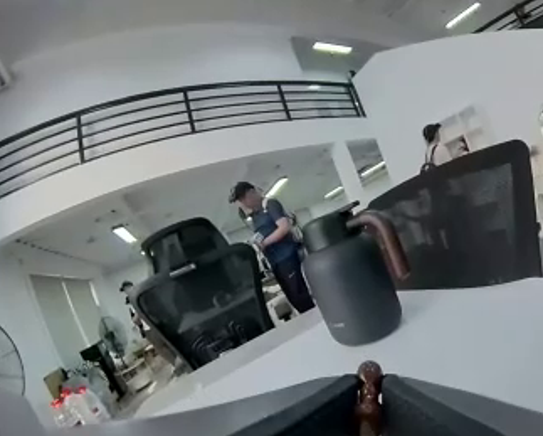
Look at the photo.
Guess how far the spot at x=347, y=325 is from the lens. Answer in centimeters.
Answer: It's about 34.9 cm away.
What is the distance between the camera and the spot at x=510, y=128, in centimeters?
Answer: Maybe 212.7 cm.
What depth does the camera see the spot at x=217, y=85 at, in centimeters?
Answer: That's 397.5 cm.
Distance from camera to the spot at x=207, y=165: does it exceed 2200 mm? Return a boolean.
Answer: True
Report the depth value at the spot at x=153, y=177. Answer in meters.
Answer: 3.360 m.
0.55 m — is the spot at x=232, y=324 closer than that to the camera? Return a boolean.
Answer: False
